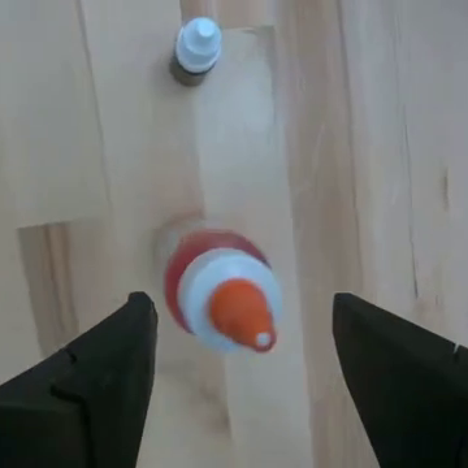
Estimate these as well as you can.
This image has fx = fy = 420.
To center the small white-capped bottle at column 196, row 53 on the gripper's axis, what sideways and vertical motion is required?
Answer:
Left by 0.6 inches, up by 2.5 inches.
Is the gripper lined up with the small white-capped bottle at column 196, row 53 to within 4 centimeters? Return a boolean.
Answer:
False
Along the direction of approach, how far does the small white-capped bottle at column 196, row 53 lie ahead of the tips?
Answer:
Around 3.1 inches.
